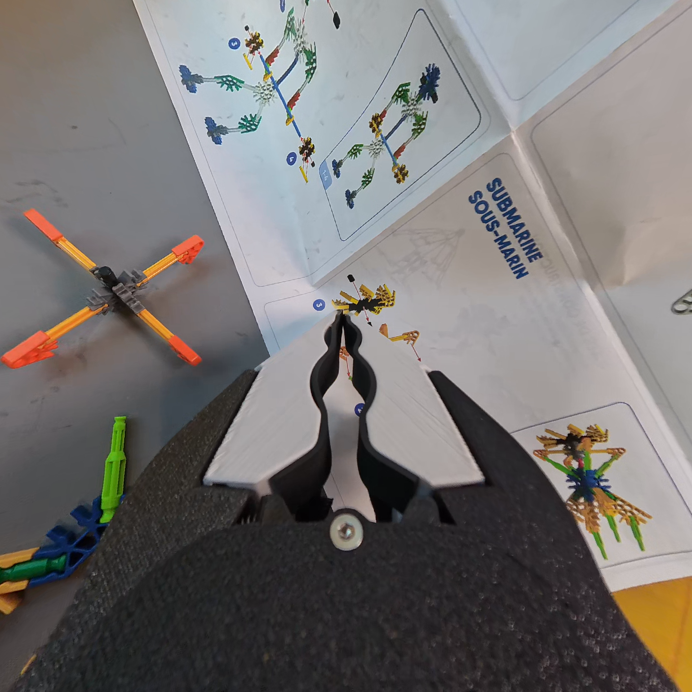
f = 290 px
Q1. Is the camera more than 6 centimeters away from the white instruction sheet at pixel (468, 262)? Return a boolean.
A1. True

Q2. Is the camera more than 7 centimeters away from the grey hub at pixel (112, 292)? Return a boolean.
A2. True

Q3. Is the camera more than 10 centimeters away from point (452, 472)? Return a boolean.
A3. False

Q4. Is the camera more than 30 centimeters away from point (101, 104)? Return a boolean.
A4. False

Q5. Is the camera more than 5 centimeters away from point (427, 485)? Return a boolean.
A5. True

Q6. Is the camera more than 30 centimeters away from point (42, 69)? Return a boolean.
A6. False

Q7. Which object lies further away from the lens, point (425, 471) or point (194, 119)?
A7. point (194, 119)

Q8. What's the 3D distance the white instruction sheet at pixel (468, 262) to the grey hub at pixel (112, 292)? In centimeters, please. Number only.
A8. 14.4

